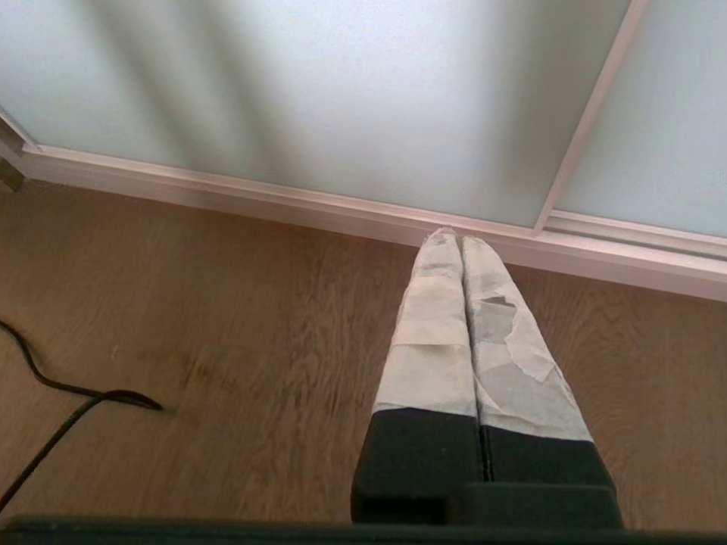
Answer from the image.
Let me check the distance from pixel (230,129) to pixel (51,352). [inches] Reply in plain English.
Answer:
Measured in 3D, the distance from pixel (230,129) to pixel (51,352) is 16.6 inches.
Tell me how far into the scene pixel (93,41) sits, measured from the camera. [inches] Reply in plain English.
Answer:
The estimated depth of pixel (93,41) from the camera is 22.6 inches.
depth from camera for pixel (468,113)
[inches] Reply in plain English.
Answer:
Pixel (468,113) lies at roughly 20.5 inches from the camera.
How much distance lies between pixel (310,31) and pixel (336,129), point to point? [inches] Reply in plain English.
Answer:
The straight-line distance between pixel (310,31) and pixel (336,129) is 5.4 inches.
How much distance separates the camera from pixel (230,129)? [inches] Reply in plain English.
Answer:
Pixel (230,129) is at a depth of 25.9 inches.
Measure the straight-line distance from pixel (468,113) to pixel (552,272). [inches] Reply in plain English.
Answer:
The direct distance between pixel (468,113) and pixel (552,272) works out to 13.1 inches.
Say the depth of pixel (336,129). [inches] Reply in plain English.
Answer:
In camera coordinates, pixel (336,129) has a depth of 23.7 inches.
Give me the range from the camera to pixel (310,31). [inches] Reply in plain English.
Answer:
Pixel (310,31) lies at roughly 18.9 inches from the camera.
